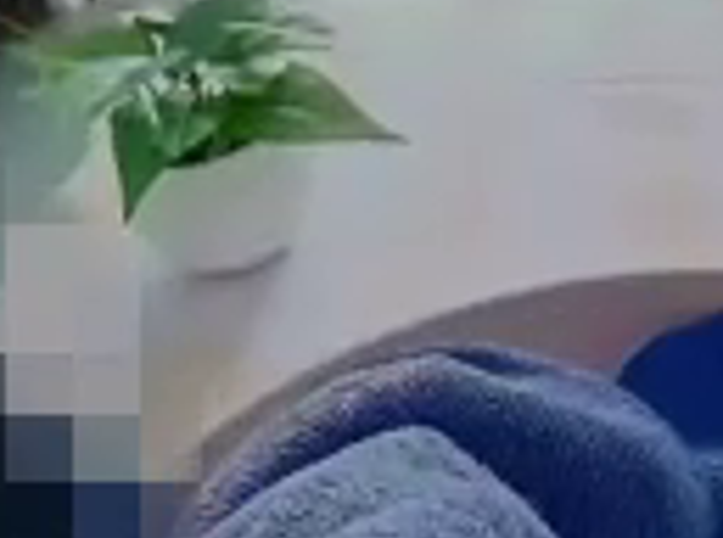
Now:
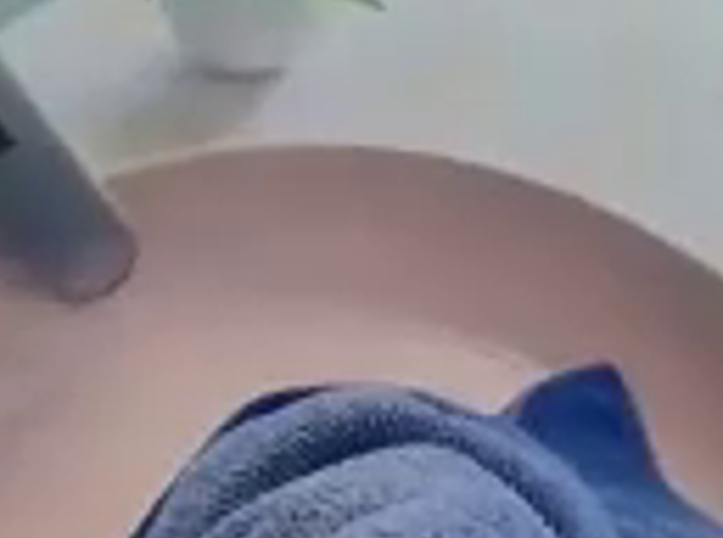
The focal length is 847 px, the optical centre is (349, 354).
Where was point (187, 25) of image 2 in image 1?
[169, 236]
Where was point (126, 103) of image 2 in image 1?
[132, 352]
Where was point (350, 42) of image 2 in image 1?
[357, 190]
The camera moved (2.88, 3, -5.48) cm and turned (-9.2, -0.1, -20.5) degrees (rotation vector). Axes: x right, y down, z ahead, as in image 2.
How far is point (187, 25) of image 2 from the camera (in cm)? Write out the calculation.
Match in image 1: (169, 236)
Lens distortion: too large to triangulate
Estimated depth: about 29.6 cm
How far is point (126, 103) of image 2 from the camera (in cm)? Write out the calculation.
Match in image 1: (132, 352)
Lens distortion: too large to triangulate
Estimated depth: about 30.0 cm
